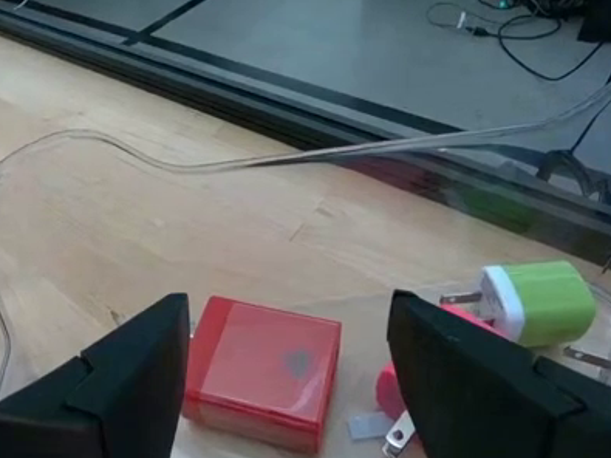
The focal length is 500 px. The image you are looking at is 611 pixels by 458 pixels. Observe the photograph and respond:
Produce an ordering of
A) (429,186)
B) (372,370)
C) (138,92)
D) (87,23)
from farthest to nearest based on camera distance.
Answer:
(87,23)
(138,92)
(429,186)
(372,370)

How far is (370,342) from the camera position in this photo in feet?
0.734

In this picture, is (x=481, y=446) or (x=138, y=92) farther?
(x=138, y=92)

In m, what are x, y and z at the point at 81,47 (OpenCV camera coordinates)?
(-0.181, -0.147, 0.383)

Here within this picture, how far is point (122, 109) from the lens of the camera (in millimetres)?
346

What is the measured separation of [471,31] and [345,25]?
495mm

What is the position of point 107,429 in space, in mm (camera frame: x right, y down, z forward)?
(-24, 24, 58)

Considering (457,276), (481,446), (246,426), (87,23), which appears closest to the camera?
(481,446)

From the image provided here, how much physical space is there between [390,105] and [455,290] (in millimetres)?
1595

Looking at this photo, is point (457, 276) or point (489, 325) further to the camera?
point (457, 276)

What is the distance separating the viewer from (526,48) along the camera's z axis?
1973 mm

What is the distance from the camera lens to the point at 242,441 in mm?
193

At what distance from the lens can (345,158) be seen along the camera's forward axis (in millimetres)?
301

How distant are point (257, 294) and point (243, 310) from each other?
0.041 meters

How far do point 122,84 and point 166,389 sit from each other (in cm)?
33.7

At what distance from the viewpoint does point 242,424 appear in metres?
0.185

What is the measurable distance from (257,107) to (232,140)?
26mm

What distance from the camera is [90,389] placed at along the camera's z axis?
0.061 metres

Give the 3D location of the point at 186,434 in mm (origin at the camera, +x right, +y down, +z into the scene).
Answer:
(-48, 82, 195)

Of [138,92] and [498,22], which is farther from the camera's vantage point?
[498,22]

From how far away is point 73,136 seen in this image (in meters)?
0.327

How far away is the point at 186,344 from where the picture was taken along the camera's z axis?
0.326 feet

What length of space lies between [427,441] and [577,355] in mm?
151
